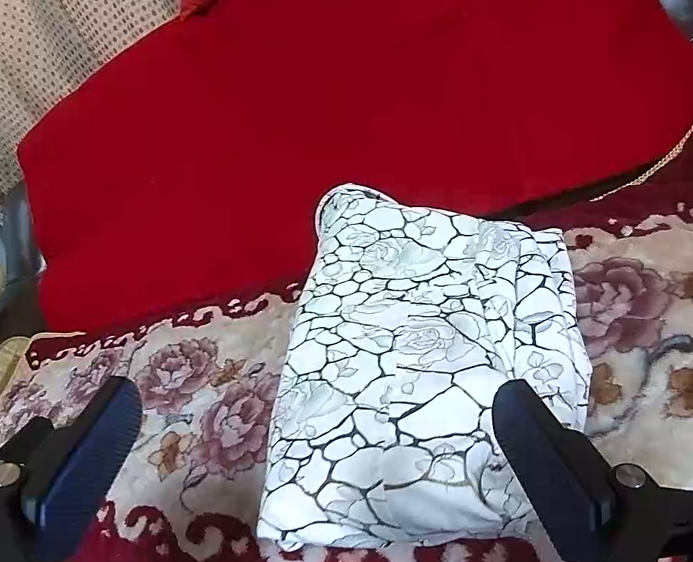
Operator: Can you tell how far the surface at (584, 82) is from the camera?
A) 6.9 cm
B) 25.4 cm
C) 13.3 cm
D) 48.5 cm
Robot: D
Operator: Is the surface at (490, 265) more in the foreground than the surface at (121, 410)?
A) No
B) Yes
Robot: A
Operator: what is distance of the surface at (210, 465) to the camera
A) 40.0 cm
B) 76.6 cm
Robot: A
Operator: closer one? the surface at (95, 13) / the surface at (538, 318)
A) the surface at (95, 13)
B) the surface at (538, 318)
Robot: B
